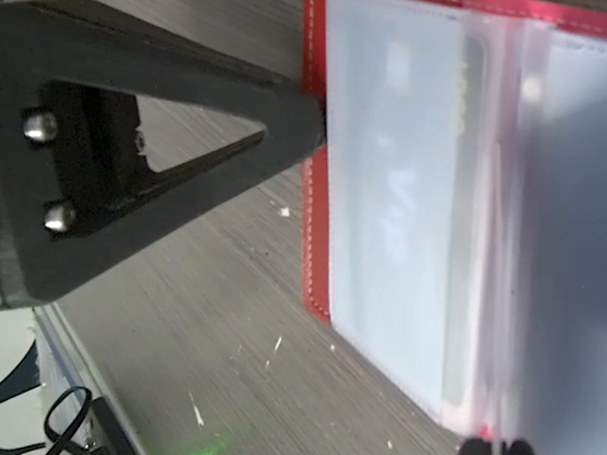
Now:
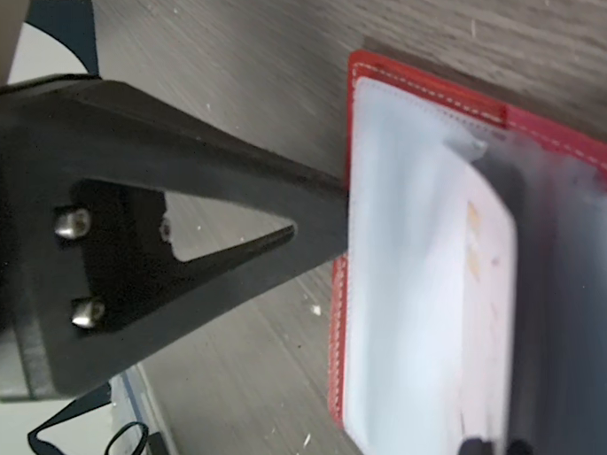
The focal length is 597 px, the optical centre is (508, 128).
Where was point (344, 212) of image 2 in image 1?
[318, 110]
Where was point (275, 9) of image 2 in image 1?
out of view
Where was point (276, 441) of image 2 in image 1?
[242, 358]
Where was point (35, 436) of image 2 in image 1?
out of view
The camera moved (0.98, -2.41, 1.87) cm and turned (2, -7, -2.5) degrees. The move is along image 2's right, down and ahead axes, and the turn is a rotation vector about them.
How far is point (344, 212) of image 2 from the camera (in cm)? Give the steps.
In image 1: (318, 110)
Lens distortion: small
With the camera's turn undone = (318, 110) rotated by (-2, 7, 2.5) degrees = (396, 125)
Disparity in y = 125 - 212 = -87 px
Pixels from centre = 125 - 128 = -3 px
Depth = (focal length × move down - pixels from centre × move ahead) / disparity = (597 × (-2.41) - (-3) × 1.87) / (-87) = (-1438.77 - (-5.61)) / (-87) = -1433.16 / (-87) = 16.5 cm
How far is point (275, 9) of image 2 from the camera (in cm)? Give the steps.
In image 1: out of view, so can't triangulate
Depth ≈ 18.8 cm
